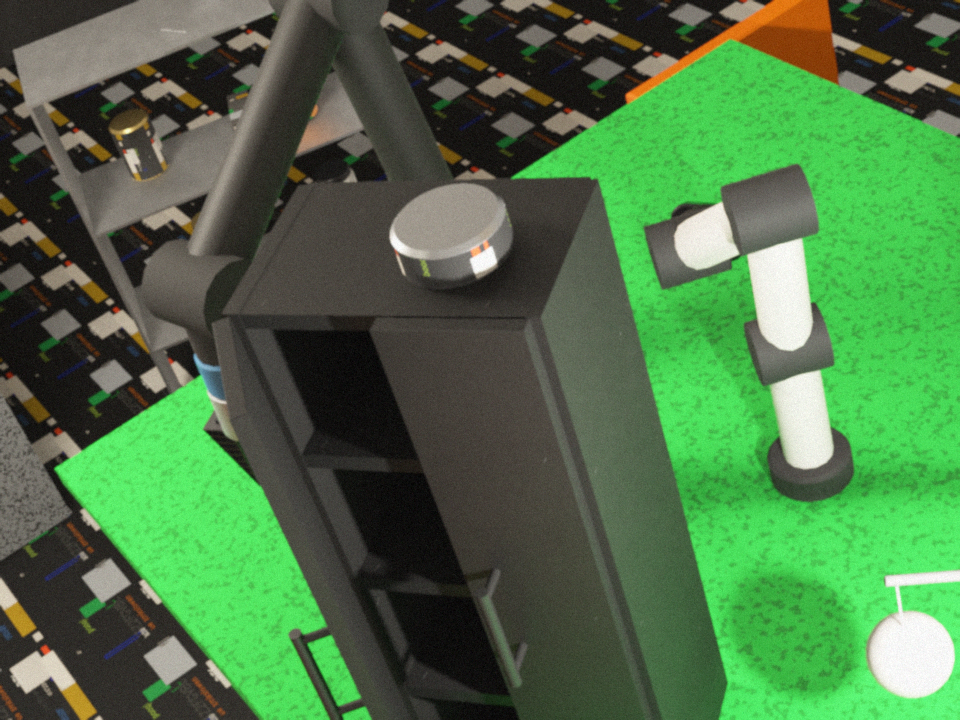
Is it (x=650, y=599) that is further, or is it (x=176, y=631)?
(x=176, y=631)

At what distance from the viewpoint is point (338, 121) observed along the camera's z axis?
10.217 ft

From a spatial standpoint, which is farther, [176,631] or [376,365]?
[176,631]

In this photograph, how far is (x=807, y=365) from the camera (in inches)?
67.07

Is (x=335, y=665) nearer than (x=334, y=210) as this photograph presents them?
No

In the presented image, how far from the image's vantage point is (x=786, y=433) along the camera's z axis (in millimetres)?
1781

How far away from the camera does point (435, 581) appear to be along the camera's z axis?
1436 millimetres

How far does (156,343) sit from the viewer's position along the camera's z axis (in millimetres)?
3222

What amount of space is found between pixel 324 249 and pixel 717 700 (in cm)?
61.4

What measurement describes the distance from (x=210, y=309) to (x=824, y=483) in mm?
648

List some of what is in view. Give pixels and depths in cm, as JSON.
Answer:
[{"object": "ball", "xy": [909, 654], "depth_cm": 132.0}]

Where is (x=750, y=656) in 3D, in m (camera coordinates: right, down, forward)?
(0.261, 0.286, 1.685)

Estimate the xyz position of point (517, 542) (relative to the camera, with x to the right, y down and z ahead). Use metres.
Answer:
(0.029, 0.140, 1.340)

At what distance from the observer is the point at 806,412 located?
1.75 m

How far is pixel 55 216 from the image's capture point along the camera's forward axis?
420.0cm

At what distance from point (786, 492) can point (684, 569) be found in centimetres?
32.9

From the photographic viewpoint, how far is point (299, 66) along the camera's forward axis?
1.69m

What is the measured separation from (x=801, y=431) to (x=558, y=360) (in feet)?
2.02
